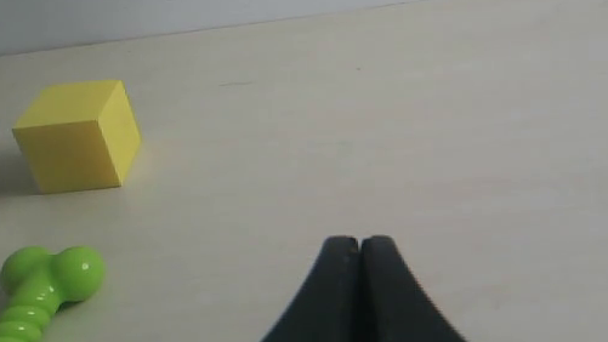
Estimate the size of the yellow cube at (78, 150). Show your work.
True span ~ 7.9 cm
Endpoints: (71, 84), (83, 189)
Span in the image = sqrt((83 - 71)**2 + (189 - 84)**2) = 106 px
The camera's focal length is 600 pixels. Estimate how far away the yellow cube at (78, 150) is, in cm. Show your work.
Distance = focal length * true span / span in the image = 600 * 7.9 / 106 = 44.7 cm
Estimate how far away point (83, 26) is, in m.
0.653
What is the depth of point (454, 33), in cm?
60.5
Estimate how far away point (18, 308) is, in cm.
30.2
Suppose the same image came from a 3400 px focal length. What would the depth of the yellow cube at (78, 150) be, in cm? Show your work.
Distance = focal length * true span / span in the image = 3400 * 7.9 / 106 = 253.4 cm
